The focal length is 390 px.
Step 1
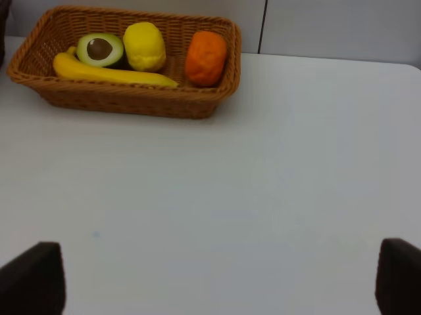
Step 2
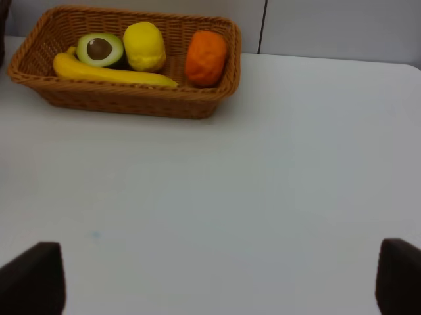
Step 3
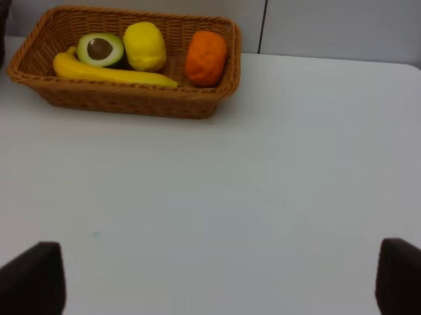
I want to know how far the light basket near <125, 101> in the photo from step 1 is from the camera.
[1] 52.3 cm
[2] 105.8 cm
1
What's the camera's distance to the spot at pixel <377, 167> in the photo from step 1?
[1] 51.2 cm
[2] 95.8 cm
1
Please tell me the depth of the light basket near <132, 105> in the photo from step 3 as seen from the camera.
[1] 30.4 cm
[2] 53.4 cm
2
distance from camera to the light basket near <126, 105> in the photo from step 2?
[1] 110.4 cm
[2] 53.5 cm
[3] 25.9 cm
2
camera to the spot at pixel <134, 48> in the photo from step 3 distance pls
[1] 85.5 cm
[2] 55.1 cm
2
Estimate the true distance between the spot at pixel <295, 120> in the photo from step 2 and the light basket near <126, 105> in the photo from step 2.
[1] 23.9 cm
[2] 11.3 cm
1
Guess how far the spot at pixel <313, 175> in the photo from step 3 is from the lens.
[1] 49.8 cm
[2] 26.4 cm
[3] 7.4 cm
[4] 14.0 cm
1
